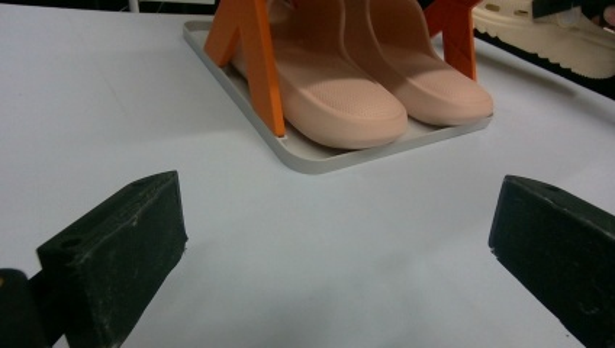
<question>The spot at pixel [189, 129] — depth? Measure in centimetres.</question>
<answer>About 21.8 cm</answer>
<question>The spot at pixel [469, 286] — depth? Measure in centimetres.</question>
<answer>About 16.4 cm</answer>
<question>The spot at pixel [435, 22] — depth? Measure in centimetres.</question>
<answer>About 34.4 cm</answer>
<question>The spot at pixel [295, 142] — depth? Measure in centimetres.</question>
<answer>About 22.5 cm</answer>
<question>The spot at pixel [506, 221] — depth? Measure in centimetres.</question>
<answer>About 8.6 cm</answer>
<question>The spot at pixel [417, 89] — depth? Measure in centimetres.</question>
<answer>About 27.0 cm</answer>
